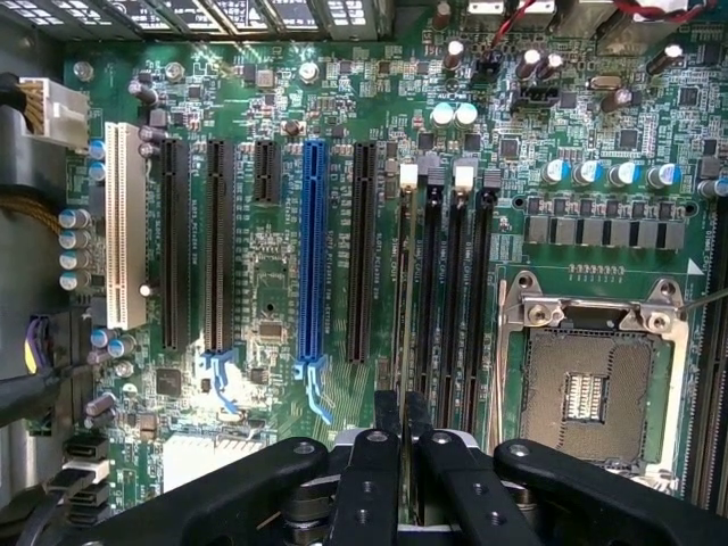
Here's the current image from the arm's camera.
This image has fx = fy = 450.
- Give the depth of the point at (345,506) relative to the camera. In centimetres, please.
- 7.9 cm.
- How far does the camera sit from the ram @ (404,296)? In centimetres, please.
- 18.7 cm.
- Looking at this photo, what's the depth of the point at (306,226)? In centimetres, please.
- 18.2 cm.
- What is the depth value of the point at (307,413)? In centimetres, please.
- 19.8 cm.
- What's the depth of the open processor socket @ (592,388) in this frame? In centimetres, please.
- 18.4 cm.
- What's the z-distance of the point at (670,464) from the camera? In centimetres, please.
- 18.4 cm.
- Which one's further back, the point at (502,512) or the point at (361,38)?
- The point at (361,38).
